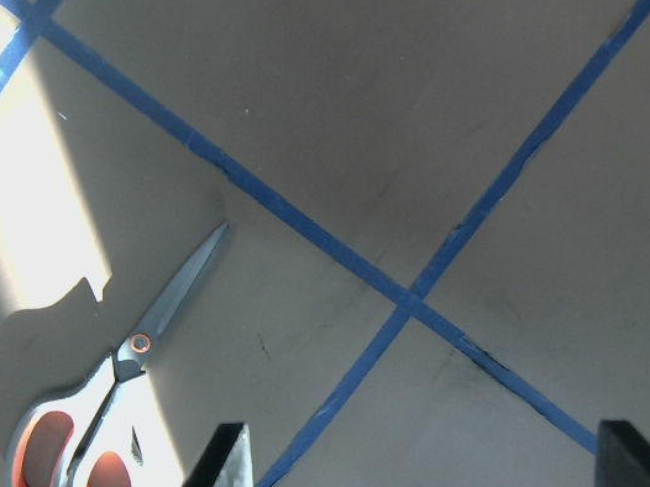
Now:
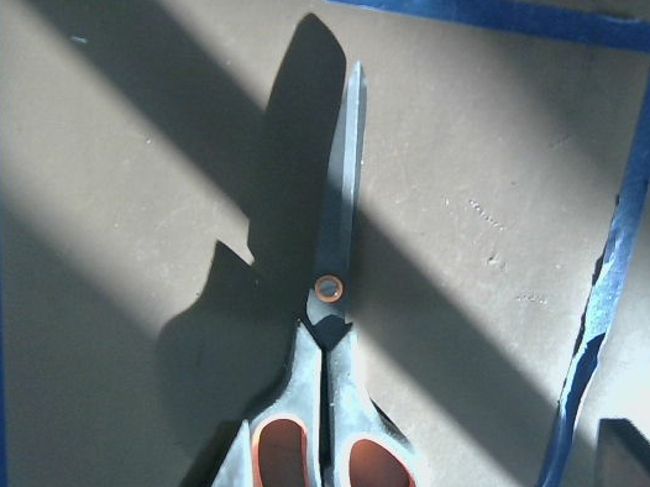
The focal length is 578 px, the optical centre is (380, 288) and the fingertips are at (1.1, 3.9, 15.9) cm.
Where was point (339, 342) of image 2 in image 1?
[129, 380]
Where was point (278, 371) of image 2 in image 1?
[79, 378]
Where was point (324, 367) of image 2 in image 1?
[111, 392]
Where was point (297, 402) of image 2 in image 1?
[79, 406]
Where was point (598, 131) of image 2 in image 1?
[350, 332]
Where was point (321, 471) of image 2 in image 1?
[72, 460]
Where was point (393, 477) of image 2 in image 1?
out of view
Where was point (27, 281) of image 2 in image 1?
out of view
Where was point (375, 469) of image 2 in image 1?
[110, 475]
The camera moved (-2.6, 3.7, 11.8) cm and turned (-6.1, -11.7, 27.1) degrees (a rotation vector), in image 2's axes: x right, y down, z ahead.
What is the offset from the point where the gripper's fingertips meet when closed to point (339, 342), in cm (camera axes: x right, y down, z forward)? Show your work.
Same point in image 1: (129, 380)
Lens distortion: small
Corrected for the turn = (129, 380) rotated by (6.1, 11.7, -27.1) degrees = (308, 386)
Parallax in y = 386 - 342 = 44 px
Pixels from centre = 386 - 288 = 98 px
Depth = (focal length * move down - pixels from centre * move ahead) / parallax = (578 * 3.7 - 98 * 11.8) / 44 = (2138.6 - 1156.4) / 44 = 982.2 / 44 = 22.3 cm
Right of the camera = (x - centre x) * depth / focal length = (339 - 380) * 22.3 / 578 = -1.6 cm
Down from the camera = (y - centre y) * depth / focal length = (342 - 288) * 22.3 / 578 = 2.1 cm
From the fingertips = (right, down, depth) - fingertips = (-1.6, 2.1, 22.3) - (1.1, 3.9, 15.9) = (-2.7, -1.8, 6.4) cm
Between the fingers? no
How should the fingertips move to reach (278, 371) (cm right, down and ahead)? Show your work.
Same point in image 1: (79, 378)
Lens distortion: small
Corrected for the turn = (79, 378) rotated by (6.1, 11.7, -27.1) degrees = (269, 403)
Parallax in y = 403 - 371 = 32 px
Pixels from centre = 403 - 288 = 115 px
Depth = (focal length * move down - pixels from centre * move ahead) / parallax = (578 * 3.7 - 115 * 11.8) / 32 = (2138.6 - 1357) / 32 = 781.6 / 32 = 24.4 cm
Right of the camera = (x - centre x) * depth / focal length = (278 - 380) * 24.4 / 578 = -4.3 cm
Down from the camera = (y - centre y) * depth / focal length = (371 - 288) * 24.4 / 578 = 3.5 cm
From the fingertips = (right, down, depth) - fingertips = (-4.3, 3.5, 24.4) - (1.1, 3.9, 15.9) = (-5.4, -0.4, 8.5) cm
Between the fingers? no
